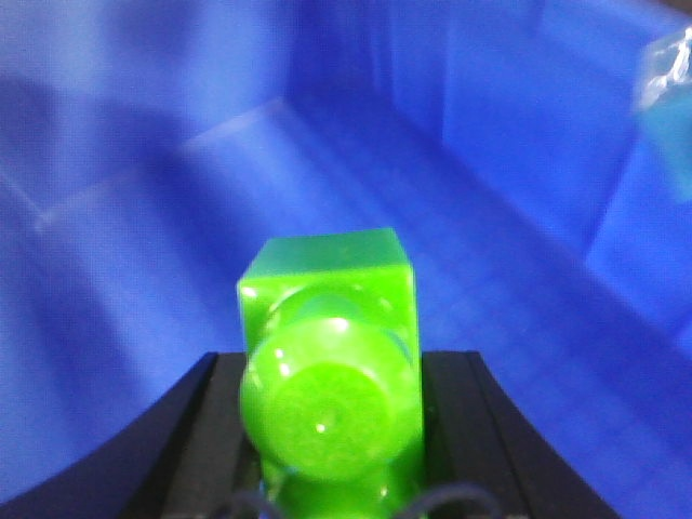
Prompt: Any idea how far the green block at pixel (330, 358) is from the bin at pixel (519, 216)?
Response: roughly 300 mm

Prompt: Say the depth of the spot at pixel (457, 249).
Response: roughly 366 mm

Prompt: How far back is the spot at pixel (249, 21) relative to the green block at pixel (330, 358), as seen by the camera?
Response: roughly 324 mm

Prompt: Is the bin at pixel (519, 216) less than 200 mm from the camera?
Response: no

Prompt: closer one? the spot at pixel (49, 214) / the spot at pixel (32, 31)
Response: the spot at pixel (32, 31)

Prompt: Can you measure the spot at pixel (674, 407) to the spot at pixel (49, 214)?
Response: roughly 433 mm

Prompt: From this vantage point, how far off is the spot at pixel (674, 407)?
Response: roughly 292 mm

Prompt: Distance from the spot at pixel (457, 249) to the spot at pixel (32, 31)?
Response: roughly 304 mm

